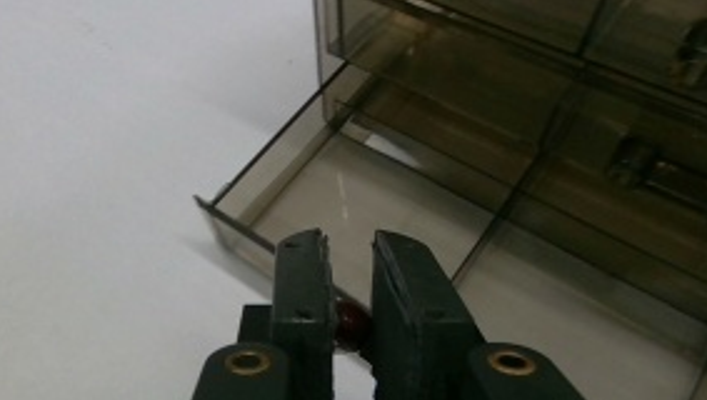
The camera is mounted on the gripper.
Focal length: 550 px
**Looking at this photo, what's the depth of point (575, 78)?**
14.5 cm

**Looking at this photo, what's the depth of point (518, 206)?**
18.8 cm

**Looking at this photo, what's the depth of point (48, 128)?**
22.9 cm

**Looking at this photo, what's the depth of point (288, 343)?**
7.4 cm

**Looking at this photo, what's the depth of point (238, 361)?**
6.9 cm

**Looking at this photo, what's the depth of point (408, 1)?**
16.1 cm

